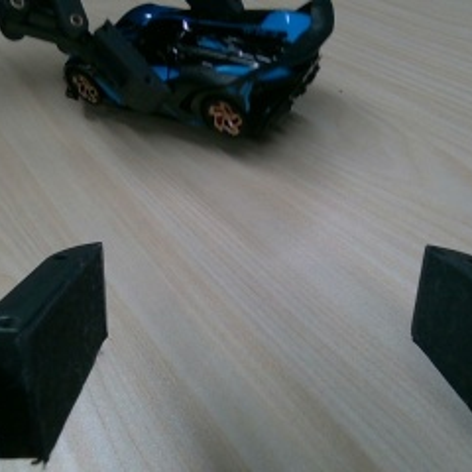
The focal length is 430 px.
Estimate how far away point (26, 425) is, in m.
0.07
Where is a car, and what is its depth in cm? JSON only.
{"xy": [223, 63], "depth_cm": 19.2}
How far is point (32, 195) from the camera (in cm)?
21.2
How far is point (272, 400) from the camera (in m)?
0.13
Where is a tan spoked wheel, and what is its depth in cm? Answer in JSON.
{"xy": [223, 115], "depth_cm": 19.4}
